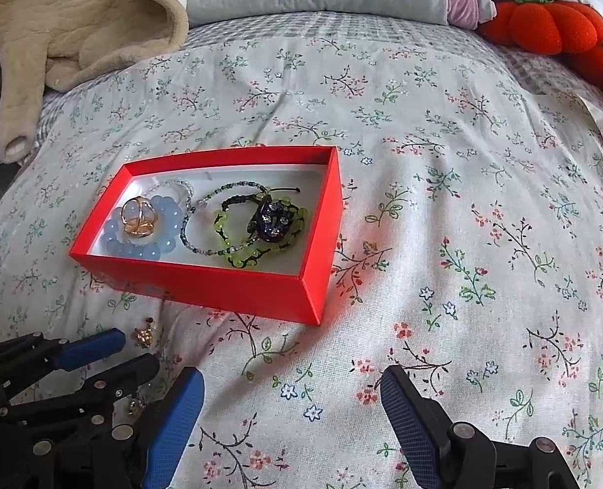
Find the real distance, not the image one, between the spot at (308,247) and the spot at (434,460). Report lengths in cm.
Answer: 10.0 centimeters
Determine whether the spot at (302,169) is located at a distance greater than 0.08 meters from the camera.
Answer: Yep
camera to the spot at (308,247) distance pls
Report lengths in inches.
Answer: That's 5.4 inches.
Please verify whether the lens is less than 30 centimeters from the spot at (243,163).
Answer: Yep
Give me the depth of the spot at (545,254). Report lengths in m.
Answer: I'd say 0.186 meters.
